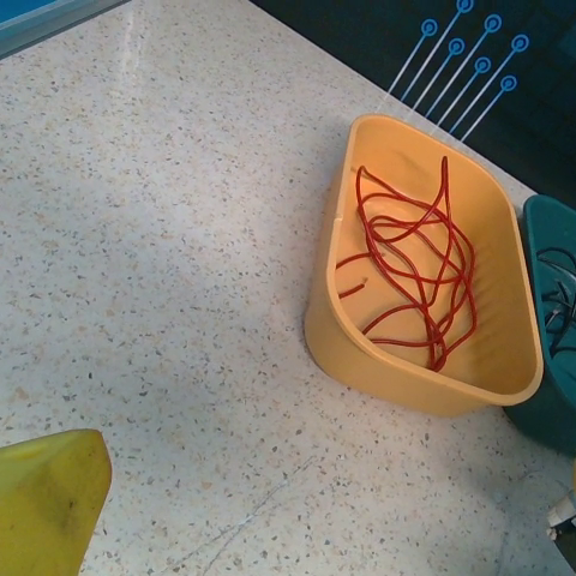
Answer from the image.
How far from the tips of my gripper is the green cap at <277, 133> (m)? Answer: no green cap visible
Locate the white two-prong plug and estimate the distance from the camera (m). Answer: no white two-prong plug in view
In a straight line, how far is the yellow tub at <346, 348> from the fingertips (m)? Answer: 0.18 m
